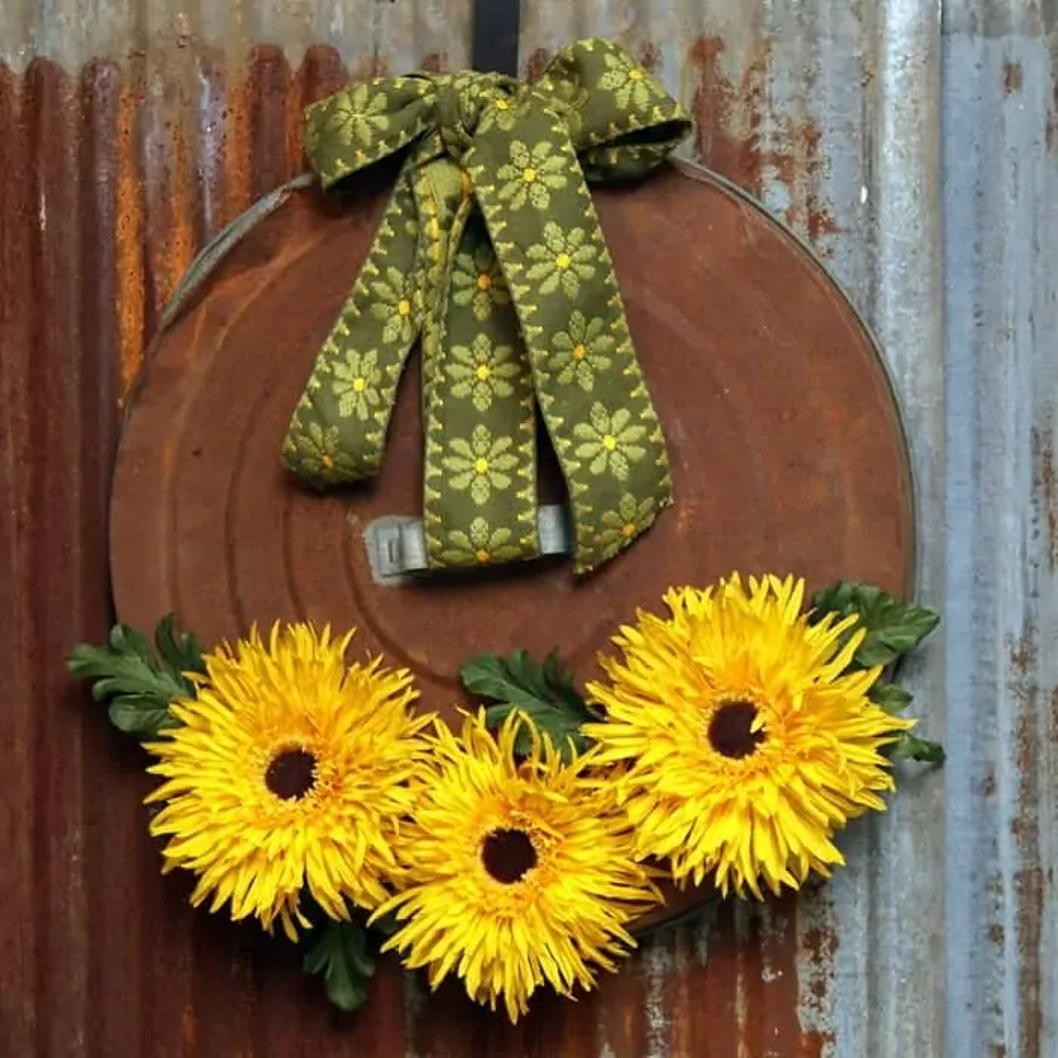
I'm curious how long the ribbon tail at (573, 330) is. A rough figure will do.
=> 0.3m
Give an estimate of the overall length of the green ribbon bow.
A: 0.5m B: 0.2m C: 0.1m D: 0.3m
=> D
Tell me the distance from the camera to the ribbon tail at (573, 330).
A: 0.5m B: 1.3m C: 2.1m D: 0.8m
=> B
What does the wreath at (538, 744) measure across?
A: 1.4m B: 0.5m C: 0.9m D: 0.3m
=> B
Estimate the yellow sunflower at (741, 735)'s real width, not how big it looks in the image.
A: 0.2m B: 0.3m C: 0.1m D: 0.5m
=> A
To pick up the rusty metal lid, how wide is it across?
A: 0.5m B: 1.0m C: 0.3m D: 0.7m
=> A
